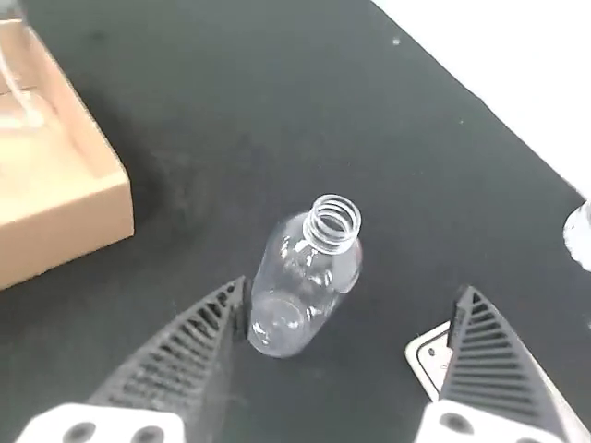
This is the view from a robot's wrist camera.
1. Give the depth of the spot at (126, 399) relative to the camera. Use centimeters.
8.2 centimeters, roughly.
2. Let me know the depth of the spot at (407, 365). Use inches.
Roughly 9.2 inches from the viewpoint.
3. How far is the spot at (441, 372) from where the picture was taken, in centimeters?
The spot at (441, 372) sits about 23.5 centimeters away.
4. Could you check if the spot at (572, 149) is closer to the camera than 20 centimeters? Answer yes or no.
no
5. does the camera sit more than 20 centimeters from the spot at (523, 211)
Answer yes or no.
yes
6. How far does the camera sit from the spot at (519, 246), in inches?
It's roughly 11.4 inches from the lens.
